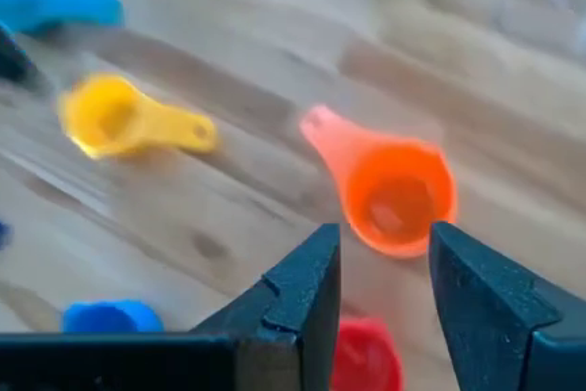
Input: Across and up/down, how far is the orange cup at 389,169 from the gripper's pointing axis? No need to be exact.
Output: right 23 millimetres / down 78 millimetres
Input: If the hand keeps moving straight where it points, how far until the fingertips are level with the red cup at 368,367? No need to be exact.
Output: 160 millimetres
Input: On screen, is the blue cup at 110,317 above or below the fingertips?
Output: below
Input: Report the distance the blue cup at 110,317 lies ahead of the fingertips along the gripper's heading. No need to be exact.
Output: 198 millimetres
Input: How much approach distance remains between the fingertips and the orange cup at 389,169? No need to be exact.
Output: 248 millimetres
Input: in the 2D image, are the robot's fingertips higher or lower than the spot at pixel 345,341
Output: higher
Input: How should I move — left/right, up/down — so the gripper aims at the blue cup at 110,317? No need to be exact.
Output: left 208 millimetres / down 190 millimetres
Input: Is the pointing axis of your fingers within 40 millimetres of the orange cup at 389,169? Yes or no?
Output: no
